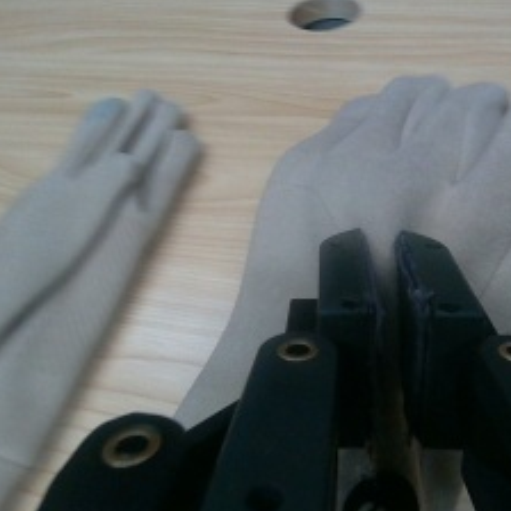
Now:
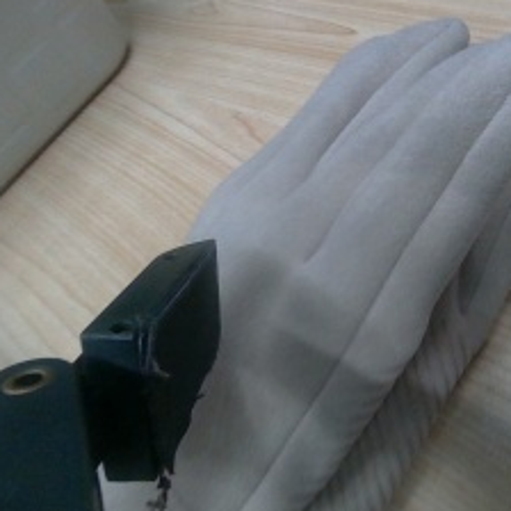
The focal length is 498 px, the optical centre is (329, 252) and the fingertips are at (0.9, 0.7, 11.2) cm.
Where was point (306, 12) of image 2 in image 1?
[27, 86]
